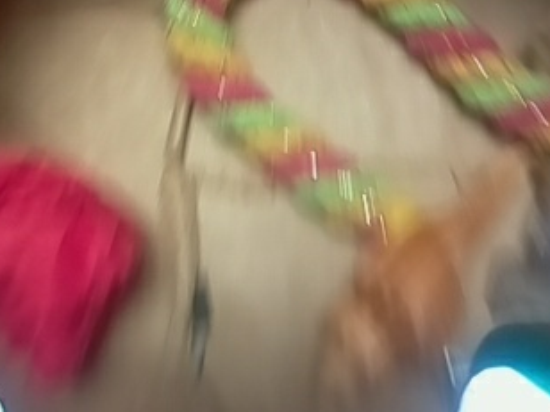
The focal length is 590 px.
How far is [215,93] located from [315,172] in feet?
0.114

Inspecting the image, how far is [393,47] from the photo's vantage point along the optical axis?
0.565 feet

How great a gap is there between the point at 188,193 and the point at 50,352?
5.8 centimetres

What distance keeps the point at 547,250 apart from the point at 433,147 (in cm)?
4.1

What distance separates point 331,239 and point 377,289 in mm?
22

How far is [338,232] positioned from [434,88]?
1.95 inches

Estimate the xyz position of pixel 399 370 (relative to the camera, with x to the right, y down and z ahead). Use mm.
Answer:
(34, 45, 165)

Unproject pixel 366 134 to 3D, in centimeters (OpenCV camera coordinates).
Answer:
(2.6, -2.0, 17.1)

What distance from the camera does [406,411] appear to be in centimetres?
16.5

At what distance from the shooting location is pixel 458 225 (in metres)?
0.162

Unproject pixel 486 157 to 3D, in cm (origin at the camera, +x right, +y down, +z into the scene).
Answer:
(5.9, -1.3, 17.0)

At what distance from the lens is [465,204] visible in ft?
0.543

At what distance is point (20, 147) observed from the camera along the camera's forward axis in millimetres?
169

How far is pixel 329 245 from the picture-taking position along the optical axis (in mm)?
170

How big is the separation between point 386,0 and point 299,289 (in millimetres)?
84

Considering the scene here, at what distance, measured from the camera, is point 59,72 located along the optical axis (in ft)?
0.560

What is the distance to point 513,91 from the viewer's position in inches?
6.38

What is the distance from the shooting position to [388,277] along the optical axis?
0.502 ft
